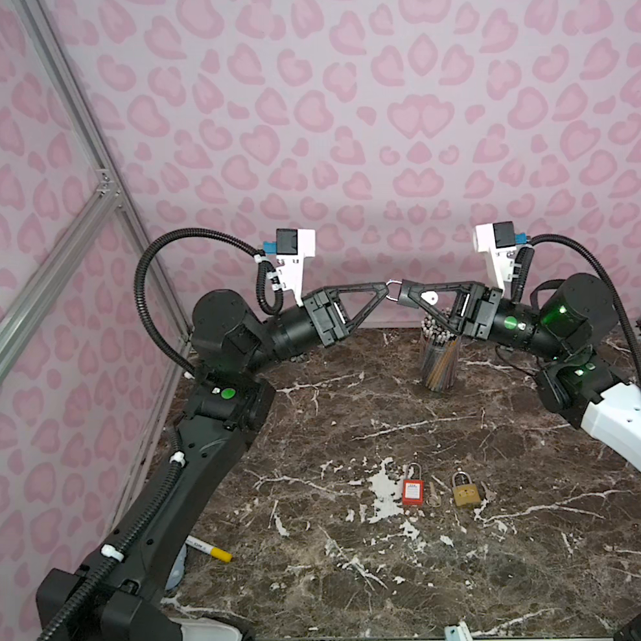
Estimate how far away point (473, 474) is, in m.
0.96
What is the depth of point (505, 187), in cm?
99.4
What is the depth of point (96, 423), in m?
0.93
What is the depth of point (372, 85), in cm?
85.0
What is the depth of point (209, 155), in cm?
93.3
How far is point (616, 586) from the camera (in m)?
0.83
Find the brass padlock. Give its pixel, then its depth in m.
(466, 493), 0.929 m
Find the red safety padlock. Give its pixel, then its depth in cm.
(414, 492), 92.5 cm
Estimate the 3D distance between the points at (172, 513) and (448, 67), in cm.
81.2
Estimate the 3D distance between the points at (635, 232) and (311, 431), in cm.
83.3
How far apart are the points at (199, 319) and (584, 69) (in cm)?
77.8
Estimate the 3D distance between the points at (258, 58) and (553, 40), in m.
0.49
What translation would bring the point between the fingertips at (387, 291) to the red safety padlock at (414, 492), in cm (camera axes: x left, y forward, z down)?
-4.9, 32.1, 33.3
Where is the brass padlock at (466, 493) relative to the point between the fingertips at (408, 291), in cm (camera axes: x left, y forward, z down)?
-12.3, 33.0, 33.5
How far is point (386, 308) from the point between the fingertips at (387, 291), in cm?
2.2
